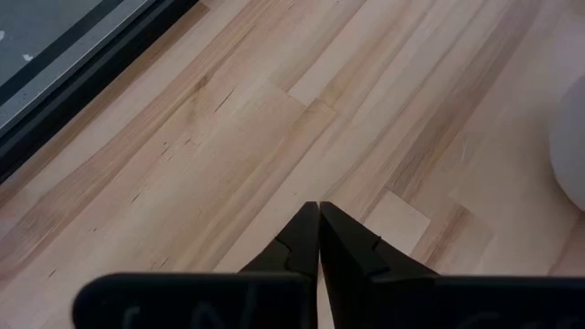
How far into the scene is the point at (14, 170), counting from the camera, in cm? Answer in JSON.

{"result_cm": 23.2}

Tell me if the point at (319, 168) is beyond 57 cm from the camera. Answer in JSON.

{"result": false}

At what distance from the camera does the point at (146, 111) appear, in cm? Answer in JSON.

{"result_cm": 24.9}

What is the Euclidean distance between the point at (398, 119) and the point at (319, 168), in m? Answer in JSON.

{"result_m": 0.082}

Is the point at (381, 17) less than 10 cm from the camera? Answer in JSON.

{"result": false}

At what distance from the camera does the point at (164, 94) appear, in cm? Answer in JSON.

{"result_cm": 25.4}

